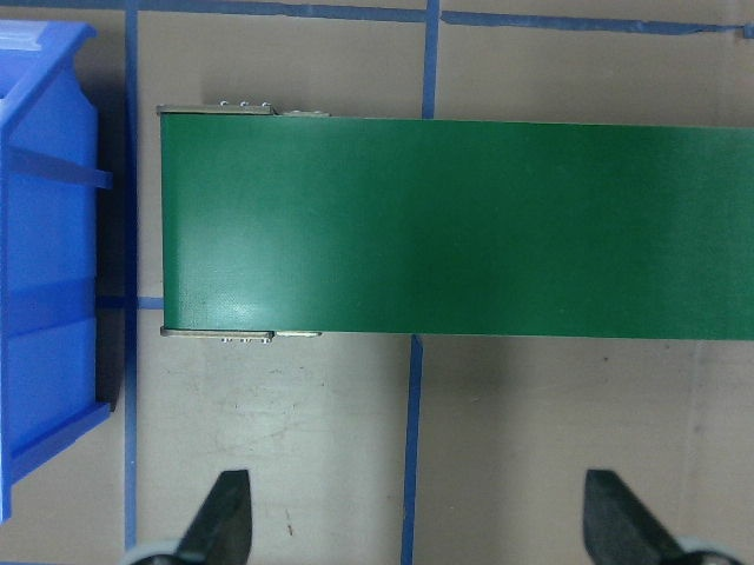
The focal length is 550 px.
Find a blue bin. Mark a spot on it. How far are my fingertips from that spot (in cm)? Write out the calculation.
Where the fingertips would meet: pixel (422, 480), depth ≈ 16.0 cm
Blue bin: pixel (51, 179), depth ≈ 36.1 cm
Ahead = object depth - fingertip depth = 36.1 - 16.0 = 20.1 cm
Right of the fingertips ≈ -23.0 cm
Down from the fingertips ≈ -12.7 cm
Total distance = √(ahead² + right² + down²) = √(20.1² + (-23.0)² + (-12.7)²) = 33.1 cm
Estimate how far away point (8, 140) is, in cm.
31.4
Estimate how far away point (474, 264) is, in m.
0.39
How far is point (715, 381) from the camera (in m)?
0.47
